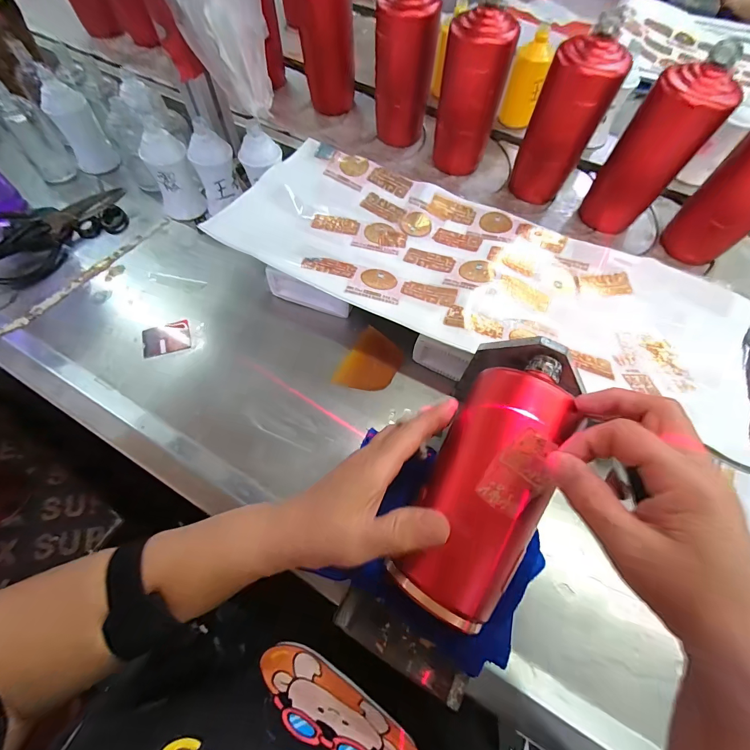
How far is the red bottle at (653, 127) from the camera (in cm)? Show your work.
Edges: (740, 44), (582, 223)
Physical size ~ 29.4 cm
Size in the image = sqrt((740 - 582)**2 + (223 - 44)**2) = 239 px
Focal length ~ 350 px
Depth = focal length * physical size / size in the image = 350 * 29.4 / 239 = 43.1 cm
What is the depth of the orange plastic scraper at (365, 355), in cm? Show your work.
Edges: (376, 330), (338, 385)
Physical size ~ 8.0 cm
Size in the image = sqrt((376 - 338)**2 + (385 - 330)**2) = 67 px
Depth = focal length * physical size / size in the image = 350 * 8.0 / 67 = 41.8 cm
